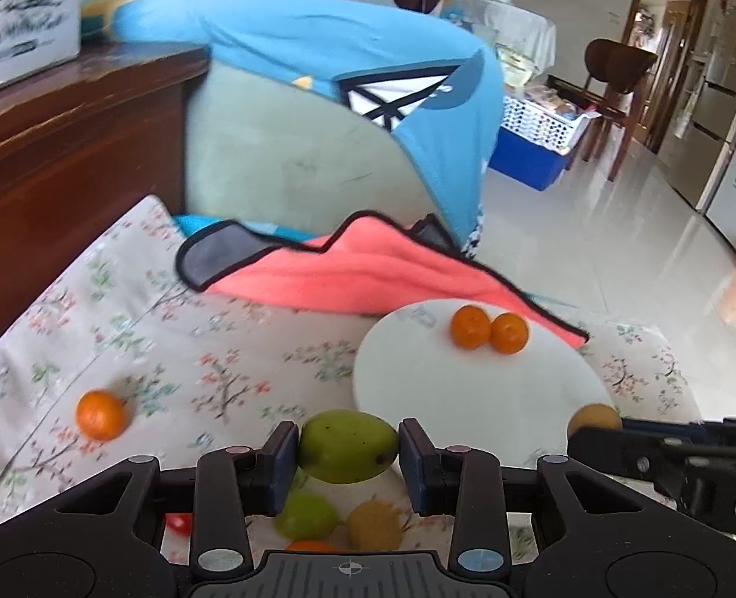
Query: the depth at the green pear located at (348, 445)? Tell me briefly.
Result: Looks like 13.1cm.
Query: Is the floral cloth located at (54, 341) out past 57cm from the camera? Yes or no?
Result: no
Query: Depth-wise, how much farther is the surface at (523, 305) than the surface at (204, 504)? Tell me briefly.
Result: Around 31.6cm deeper.
Query: depth check: the surface at (374, 509) beyond the surface at (68, 294)? Yes or no?
Result: no
Query: Which has the lower depth value, the surface at (250, 174) or the surface at (584, 165)? Answer in a sentence.
Result: The closer one is the surface at (250, 174).
Query: The surface at (334, 5) closer than 50cm to the lens? Yes or no?
Result: yes
